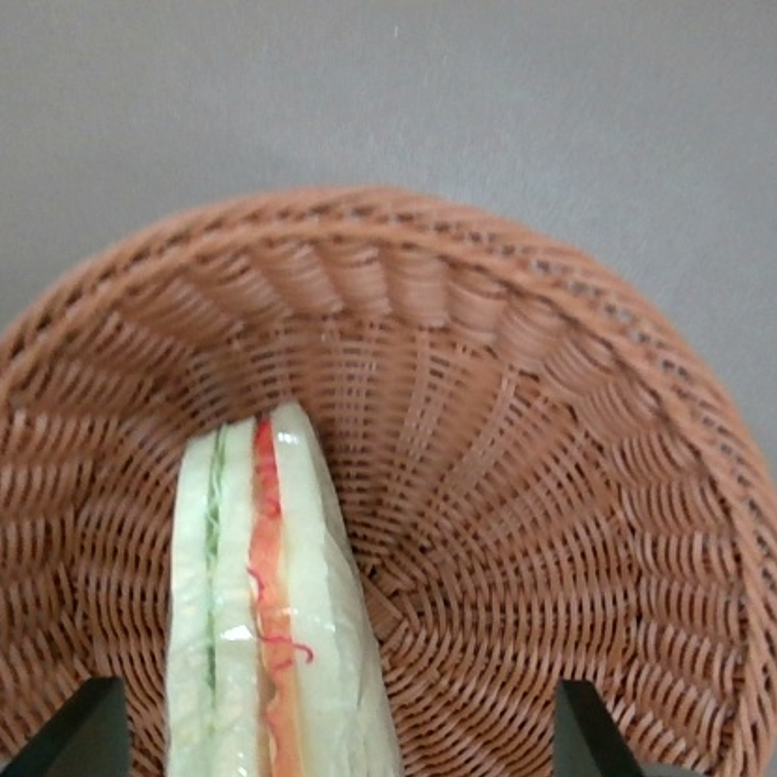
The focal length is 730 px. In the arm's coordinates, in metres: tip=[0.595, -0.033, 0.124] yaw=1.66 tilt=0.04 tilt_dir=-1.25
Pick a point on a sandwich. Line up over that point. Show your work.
Sandwich: at (264, 654)
Where the gripper would land: (368, 591)
Error right in the picture ≈ -0.027 m
Error up in the picture ≈ -0.009 m
Picture right, in the arm's axes = (cos(yaw), sin(yaw)) = (cos(1.66), sin(1.66)) = (-0.089, 0.996)
Picture up, in the arm's axes = (-sin(yaw), cos(yaw)) = (-0.996, -0.089)
Move = error right * picture right + error up * picture up = -0.027 * (-0.089, 0.996) + (-0.009) * (-0.996, -0.089) = (0.011, -0.026) m
Target = tip + move = (0.595, -0.033) + (0.011, -0.026) = (0.606, -0.059) m
Length of the move = sqrt(0.011^2 + (-0.026)^2) = 0.028 m
Lined up before the move (within 0.02 m)? 0.028 >= 0.02, so no
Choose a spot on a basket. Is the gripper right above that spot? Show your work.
Basket: at (581, 469)
Where the gripper would land: (368, 591)
Error right in the picture ≈ 0.074 m
Error up in the picture ≈ 0.030 m
Picture right, in the arm's axes = (cos(yaw), sin(yaw)) = (cos(1.66), sin(1.66)) = (-0.089, 0.996)
Picture up, in the arm's axes = (-sin(yaw), cos(yaw)) = (-0.996, -0.089)
Move = error right * picture right + error up * picture up = 0.074 * (-0.089, 0.996) + 0.030 * (-0.996, -0.089) = (-0.036, 0.071) m
Target = tip + move = (0.595, -0.033) + (-0.036, 0.071) = (0.559, 0.038) m
Length of the move = sqrt((-0.036)^2 + 0.071^2) = 0.080 m
Lined up (within 0.02 m)? 0.080 >= 0.02, so no
